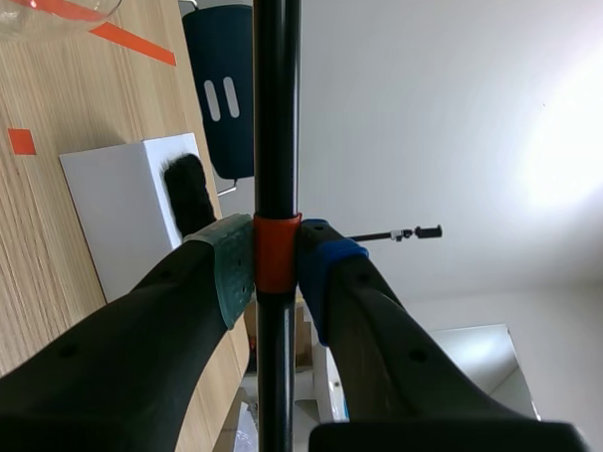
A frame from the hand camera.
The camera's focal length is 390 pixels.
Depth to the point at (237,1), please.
It's 1.23 m away.
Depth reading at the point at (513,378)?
2.55 m, roughly.
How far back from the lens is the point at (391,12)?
Close to 1.30 m.
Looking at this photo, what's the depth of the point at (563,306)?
Close to 2.64 m.
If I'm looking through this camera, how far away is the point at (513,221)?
The point at (513,221) sits about 2.10 m away.
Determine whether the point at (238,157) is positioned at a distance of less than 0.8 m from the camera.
no
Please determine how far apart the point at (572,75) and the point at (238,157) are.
It comes to 1.36 m.
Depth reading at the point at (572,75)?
Depth: 1.47 m.
